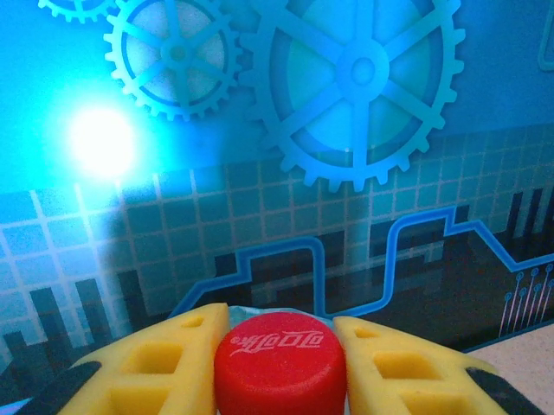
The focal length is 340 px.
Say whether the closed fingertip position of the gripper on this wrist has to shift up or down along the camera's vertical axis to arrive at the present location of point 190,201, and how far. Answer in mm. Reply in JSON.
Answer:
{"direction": "up", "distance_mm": 41}

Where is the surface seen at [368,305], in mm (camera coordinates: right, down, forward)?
(139, 151, 513)

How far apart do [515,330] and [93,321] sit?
2.464 feet

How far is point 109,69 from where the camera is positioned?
306 mm

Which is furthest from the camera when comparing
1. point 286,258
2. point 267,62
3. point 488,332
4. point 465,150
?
point 488,332

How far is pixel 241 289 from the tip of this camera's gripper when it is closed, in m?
0.349

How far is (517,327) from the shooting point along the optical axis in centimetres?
66.2

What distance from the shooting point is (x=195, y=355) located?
0.224 ft

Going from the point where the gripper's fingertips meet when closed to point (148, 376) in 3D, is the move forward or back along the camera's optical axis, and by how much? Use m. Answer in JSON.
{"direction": "back", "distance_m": 0.033}

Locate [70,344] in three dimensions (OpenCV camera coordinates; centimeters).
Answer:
(-23.7, 15.8, 38.3)

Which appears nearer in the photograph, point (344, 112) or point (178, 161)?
point (178, 161)

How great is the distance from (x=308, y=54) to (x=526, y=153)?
38.8cm

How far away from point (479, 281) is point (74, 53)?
0.656m

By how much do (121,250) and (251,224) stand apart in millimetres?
147

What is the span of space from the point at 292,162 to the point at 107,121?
0.197 m

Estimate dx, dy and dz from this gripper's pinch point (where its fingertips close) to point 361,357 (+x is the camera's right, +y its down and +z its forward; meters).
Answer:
(0.016, -0.003, -0.024)

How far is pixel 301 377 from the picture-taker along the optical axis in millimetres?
70

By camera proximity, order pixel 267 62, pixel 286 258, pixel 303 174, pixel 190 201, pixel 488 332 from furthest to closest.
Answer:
pixel 488 332, pixel 286 258, pixel 303 174, pixel 190 201, pixel 267 62

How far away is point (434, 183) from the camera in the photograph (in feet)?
1.555

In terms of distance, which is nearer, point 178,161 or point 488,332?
point 178,161

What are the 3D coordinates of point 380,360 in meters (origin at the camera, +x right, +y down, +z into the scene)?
(0.021, 0.031, 0.067)

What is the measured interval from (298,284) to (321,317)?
7.4 cm

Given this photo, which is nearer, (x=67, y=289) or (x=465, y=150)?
(x=67, y=289)

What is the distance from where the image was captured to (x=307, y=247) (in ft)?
1.451

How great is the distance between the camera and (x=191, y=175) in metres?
0.363

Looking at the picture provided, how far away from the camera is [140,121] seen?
32.9 cm

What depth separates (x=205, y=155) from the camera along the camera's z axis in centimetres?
36.1
